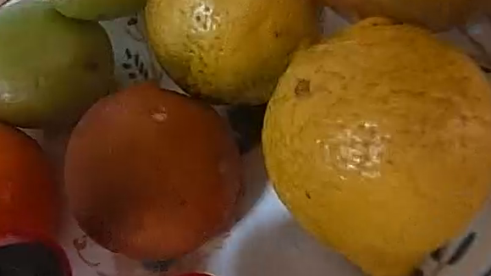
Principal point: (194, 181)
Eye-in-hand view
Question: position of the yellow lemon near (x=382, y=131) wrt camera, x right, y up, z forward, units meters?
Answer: (0.039, 0.012, 0.104)

